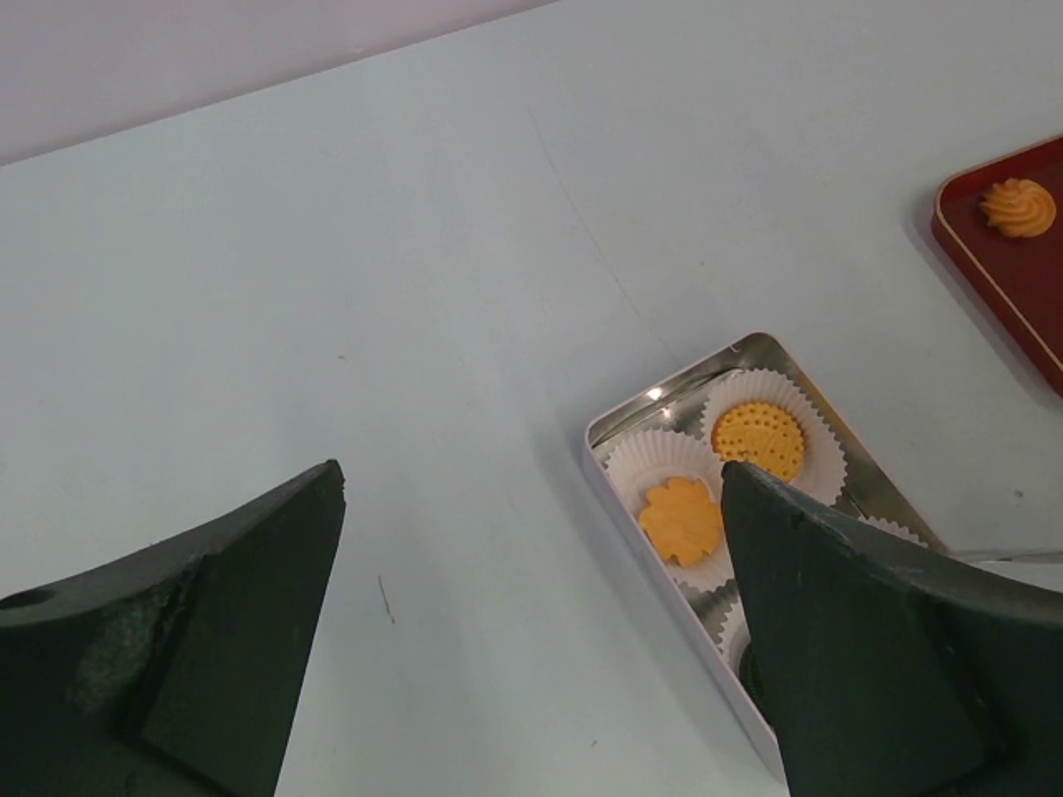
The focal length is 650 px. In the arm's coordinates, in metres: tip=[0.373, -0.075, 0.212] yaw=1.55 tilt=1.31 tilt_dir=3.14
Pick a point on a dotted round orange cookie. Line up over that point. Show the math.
Dotted round orange cookie: at (759, 439)
Going straight down, the gripper lands at: (559, 602)
Error right in the picture ≈ 0.107 m
Error up in the picture ≈ 0.079 m
Picture right, in the arm's axes = (cos(yaw), sin(yaw)) = (cos(1.55), sin(1.55)) = (0.021, 1.000)
Picture up, in the arm's axes = (-sin(yaw), cos(yaw)) = (-1.000, 0.021)
Move = error right · picture right + error up · picture up = 0.107 · (0.021, 1.000) + 0.079 · (-1.000, 0.021) = (-0.077, 0.109) m
Goal = tip + move = (0.373, -0.075) + (-0.077, 0.109) = (0.296, 0.034) m
Length of the move = √((-0.077)² + 0.109²) = 0.133 m
Already lined up (within 0.02 m)? 0.133 ≥ 0.02, so no
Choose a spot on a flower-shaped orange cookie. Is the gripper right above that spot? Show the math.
Flower-shaped orange cookie: at (681, 520)
Going straight down, the gripper lands at: (559, 602)
Error right in the picture ≈ 0.063 m
Error up in the picture ≈ 0.037 m
Picture right, in the arm's axes = (cos(yaw), sin(yaw)) = (cos(1.55), sin(1.55)) = (0.021, 1.000)
Picture up, in the arm's axes = (-sin(yaw), cos(yaw)) = (-1.000, 0.021)
Move = error right · picture right + error up · picture up = 0.063 · (0.021, 1.000) + 0.037 · (-1.000, 0.021) = (-0.036, 0.064) m
Goal = tip + move = (0.373, -0.075) + (-0.036, 0.064) = (0.337, -0.011) m
Length of the move = √((-0.036)² + 0.064²) = 0.073 m
Lined up (within 0.02 m)? 0.073 ≥ 0.02, so no
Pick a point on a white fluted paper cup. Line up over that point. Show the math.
White fluted paper cup: at (651, 467)
Going straight down, the gripper lands at: (559, 602)
Error right in the picture ≈ 0.050 m
Error up in the picture ≈ 0.064 m
Picture right, in the arm's axes = (cos(yaw), sin(yaw)) = (cos(1.55), sin(1.55)) = (0.021, 1.000)
Picture up, in the arm's axes = (-sin(yaw), cos(yaw)) = (-1.000, 0.021)
Move = error right · picture right + error up · picture up = 0.050 · (0.021, 1.000) + 0.064 · (-1.000, 0.021) = (-0.063, 0.051) m
Goal = tip + move = (0.373, -0.075) + (-0.063, 0.051) = (0.310, -0.024) m
Length of the move = √((-0.063)² + 0.051²) = 0.081 m
Already lined up (within 0.02 m)? 0.081 ≥ 0.02, so no
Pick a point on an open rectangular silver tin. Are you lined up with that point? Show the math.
Open rectangular silver tin: at (665, 397)
Going straight down, the gripper lands at: (559, 602)
Error right in the picture ≈ 0.058 m
Error up in the picture ≈ 0.099 m
Picture right, in the arm's axes = (cos(yaw), sin(yaw)) = (cos(1.55), sin(1.55)) = (0.021, 1.000)
Picture up, in the arm's axes = (-sin(yaw), cos(yaw)) = (-1.000, 0.021)
Move = error right · picture right + error up · picture up = 0.058 · (0.021, 1.000) + 0.099 · (-1.000, 0.021) = (-0.098, 0.060) m
Goal = tip + move = (0.373, -0.075) + (-0.098, 0.060) = (0.275, -0.015) m
Length of the move = √((-0.098)² + 0.060²) = 0.115 m
Lined up (within 0.02 m)? 0.115 ≥ 0.02, so no
